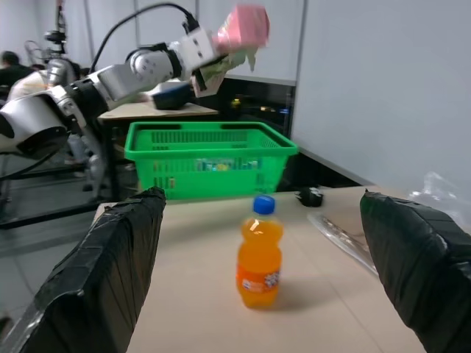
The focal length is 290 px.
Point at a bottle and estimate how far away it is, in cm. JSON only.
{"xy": [259, 261], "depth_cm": 36.6}
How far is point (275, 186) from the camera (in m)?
0.753
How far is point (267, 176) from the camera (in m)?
0.740
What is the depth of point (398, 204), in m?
0.081
